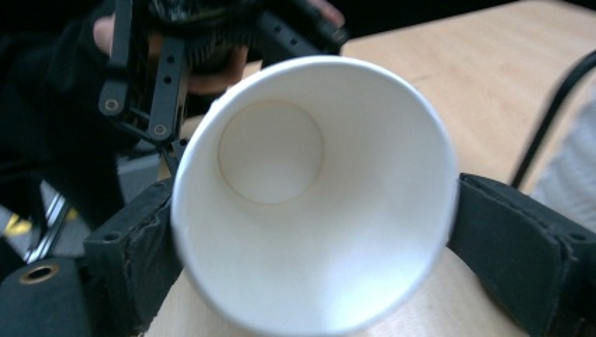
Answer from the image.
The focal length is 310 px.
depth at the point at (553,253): 5.7 cm
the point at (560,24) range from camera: 41.0 cm
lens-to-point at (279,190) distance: 12.6 cm
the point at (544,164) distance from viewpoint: 24.7 cm
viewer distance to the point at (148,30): 14.0 cm
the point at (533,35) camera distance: 39.9 cm
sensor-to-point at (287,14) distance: 15.6 cm
